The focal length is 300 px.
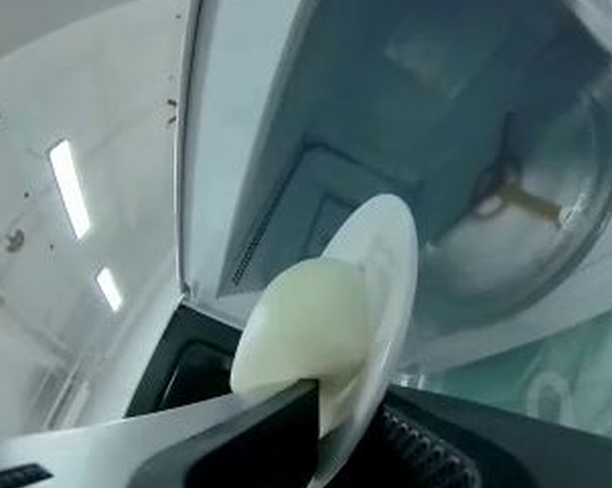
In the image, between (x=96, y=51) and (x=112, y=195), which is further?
(x=112, y=195)

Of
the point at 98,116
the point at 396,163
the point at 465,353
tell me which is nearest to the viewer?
the point at 465,353

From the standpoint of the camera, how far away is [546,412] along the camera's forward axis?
14.9 cm

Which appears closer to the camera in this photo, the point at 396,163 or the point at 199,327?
the point at 199,327

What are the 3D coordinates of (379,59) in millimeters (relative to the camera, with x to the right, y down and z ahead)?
(79, -205, 298)

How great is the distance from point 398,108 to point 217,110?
29.9 cm

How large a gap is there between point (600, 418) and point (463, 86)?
13.10 inches

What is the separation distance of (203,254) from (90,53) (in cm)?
359.0

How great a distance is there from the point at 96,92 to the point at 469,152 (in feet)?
12.412

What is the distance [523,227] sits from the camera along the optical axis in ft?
0.590

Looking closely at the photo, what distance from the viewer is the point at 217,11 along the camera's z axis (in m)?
0.075

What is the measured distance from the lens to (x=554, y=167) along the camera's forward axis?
171 mm

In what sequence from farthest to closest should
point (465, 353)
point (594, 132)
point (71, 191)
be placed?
1. point (71, 191)
2. point (465, 353)
3. point (594, 132)

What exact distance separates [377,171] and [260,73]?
1.120 feet

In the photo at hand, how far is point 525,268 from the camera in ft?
0.531

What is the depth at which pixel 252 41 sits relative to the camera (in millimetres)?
81

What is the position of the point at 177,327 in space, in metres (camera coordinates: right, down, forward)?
(-0.107, 0.069, 0.245)

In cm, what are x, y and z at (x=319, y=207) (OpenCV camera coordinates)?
(1.6, -4.5, 37.7)

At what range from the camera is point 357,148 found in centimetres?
39.7

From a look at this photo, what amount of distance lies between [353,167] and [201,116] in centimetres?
31.8

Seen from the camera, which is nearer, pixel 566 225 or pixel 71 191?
pixel 566 225

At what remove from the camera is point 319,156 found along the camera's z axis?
0.394 m

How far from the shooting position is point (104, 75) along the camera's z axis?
9.012ft
